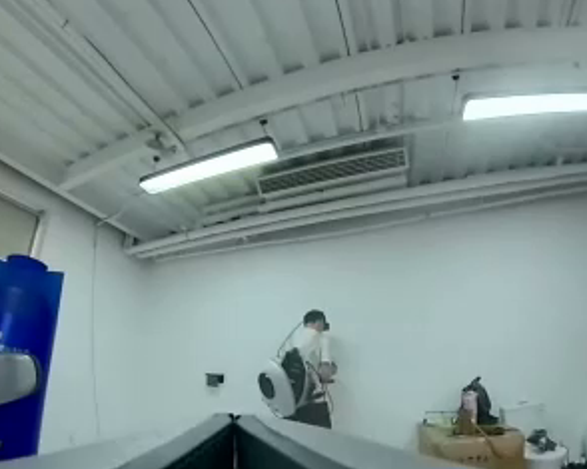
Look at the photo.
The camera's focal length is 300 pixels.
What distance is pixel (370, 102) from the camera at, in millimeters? 2135mm
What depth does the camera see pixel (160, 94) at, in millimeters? 1896mm
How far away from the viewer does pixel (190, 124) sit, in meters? 1.975m
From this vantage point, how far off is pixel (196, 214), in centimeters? 334.9cm
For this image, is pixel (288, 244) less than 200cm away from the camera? No
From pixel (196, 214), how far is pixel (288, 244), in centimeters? 111.9cm
